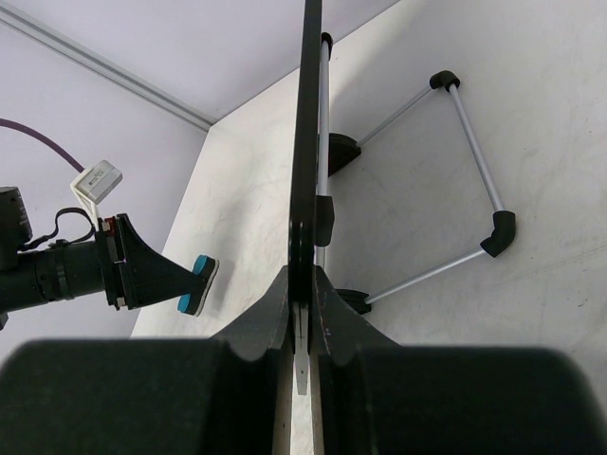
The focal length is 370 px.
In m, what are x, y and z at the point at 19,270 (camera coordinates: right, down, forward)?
(-0.274, 0.036, 0.352)

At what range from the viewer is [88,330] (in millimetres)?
740

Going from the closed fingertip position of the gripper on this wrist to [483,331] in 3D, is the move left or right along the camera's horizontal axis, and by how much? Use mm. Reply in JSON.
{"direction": "right", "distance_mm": 95}

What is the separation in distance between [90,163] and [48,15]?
0.261 meters

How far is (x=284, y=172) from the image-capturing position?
0.458 m

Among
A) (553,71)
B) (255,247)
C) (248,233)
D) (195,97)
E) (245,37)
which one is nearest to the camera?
(553,71)

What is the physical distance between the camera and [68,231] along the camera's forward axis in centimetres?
71.9

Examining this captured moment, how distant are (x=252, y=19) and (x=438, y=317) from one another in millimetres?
465

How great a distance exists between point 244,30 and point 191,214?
34.6 cm

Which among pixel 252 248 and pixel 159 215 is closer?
pixel 252 248

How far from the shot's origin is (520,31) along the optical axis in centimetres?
24.8

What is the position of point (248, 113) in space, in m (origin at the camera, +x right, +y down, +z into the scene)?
(-0.102, -0.216, 0.666)

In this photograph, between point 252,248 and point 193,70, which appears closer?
point 252,248

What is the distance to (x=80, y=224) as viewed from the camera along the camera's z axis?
28.72 inches

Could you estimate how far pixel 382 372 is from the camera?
3.2 centimetres

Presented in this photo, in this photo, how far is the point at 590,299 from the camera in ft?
0.530

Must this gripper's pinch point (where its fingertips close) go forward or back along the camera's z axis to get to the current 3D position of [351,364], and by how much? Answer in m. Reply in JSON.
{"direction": "back", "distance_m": 0.111}

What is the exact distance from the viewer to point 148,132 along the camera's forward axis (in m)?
0.803

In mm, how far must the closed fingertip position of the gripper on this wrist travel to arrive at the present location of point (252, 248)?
308

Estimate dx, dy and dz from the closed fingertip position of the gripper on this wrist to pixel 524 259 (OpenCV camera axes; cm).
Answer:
(11.5, -0.4, 4.1)

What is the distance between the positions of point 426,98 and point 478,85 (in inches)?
1.81

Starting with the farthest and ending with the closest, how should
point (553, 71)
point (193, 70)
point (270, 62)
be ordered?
1. point (193, 70)
2. point (270, 62)
3. point (553, 71)

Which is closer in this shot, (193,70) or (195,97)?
(193,70)

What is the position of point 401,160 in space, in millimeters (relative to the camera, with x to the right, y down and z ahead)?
(77, -57, 294)

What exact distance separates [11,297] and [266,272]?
0.802ft

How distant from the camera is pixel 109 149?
0.760m

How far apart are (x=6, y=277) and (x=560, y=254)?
44.2cm
